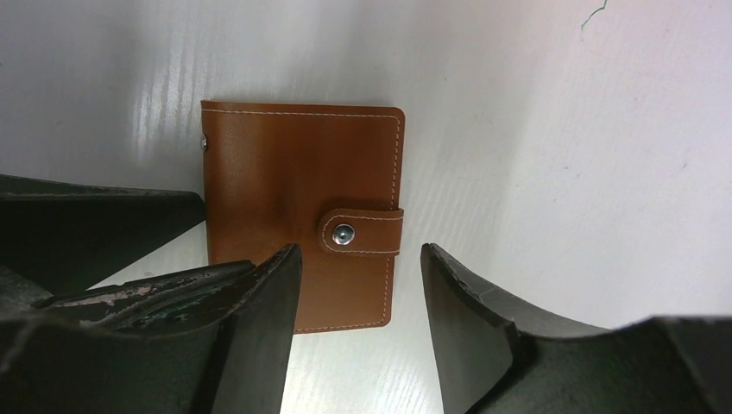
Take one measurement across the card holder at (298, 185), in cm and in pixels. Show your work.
Real size ≈ 8.3 cm
Opposite edges: (206, 216), (402, 218)
Size in pixels = √((402 − 206)² + (218 − 216)²) = 196 px
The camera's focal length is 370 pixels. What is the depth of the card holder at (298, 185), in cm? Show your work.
Distance = focal length × real size / size in pixels = 370 × 8.3 / 196 = 15.7 cm
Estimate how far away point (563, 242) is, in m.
0.20
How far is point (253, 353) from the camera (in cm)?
8.7
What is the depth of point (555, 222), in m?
0.20
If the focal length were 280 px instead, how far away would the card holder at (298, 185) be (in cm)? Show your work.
Distance = focal length × real size / size in pixels = 280 × 8.3 / 196 = 11.9 cm
